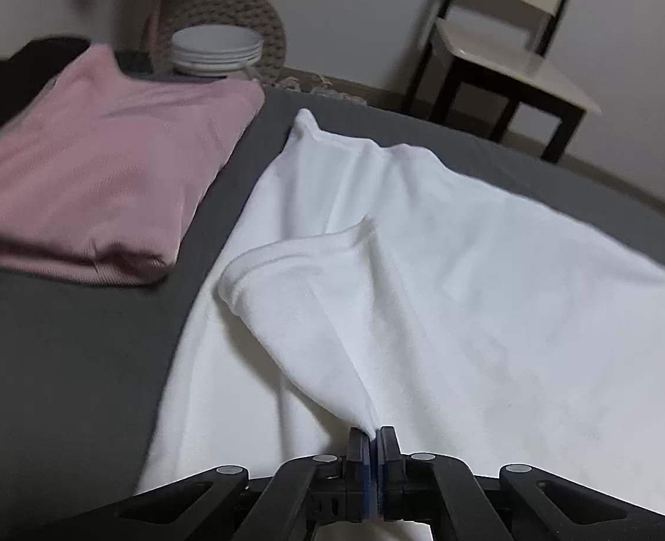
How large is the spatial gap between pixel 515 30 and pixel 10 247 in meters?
1.45

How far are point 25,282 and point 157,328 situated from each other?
0.261ft

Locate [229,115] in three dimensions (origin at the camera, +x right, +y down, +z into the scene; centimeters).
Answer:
(-6.2, -9.4, 24.7)

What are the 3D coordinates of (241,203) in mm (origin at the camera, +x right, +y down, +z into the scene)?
(-51, -38, 239)

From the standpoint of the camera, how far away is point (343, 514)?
3.85 inches

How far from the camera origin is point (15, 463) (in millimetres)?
123

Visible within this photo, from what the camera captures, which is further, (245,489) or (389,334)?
(389,334)

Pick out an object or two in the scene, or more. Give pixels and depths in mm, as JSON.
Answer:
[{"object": "chair", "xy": [512, 48], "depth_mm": 1114}, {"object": "folded pink garment", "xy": [96, 172], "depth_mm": 185}, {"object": "grey bed", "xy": [38, 348], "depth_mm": 158}, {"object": "white garment", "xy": [489, 289], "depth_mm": 228}, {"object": "woven basket", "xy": [249, 7], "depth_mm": 1209}]

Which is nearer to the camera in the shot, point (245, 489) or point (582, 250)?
point (245, 489)

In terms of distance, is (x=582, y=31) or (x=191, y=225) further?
(x=582, y=31)

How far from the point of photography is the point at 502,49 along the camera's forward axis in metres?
1.05

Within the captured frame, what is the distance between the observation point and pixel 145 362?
0.547ft

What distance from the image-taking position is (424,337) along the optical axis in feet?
0.64

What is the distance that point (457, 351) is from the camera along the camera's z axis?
0.638ft

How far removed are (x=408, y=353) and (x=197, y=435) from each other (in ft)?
0.32

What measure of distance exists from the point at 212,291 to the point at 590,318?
215mm

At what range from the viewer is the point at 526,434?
17.0 cm

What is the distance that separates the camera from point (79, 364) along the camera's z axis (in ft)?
0.52
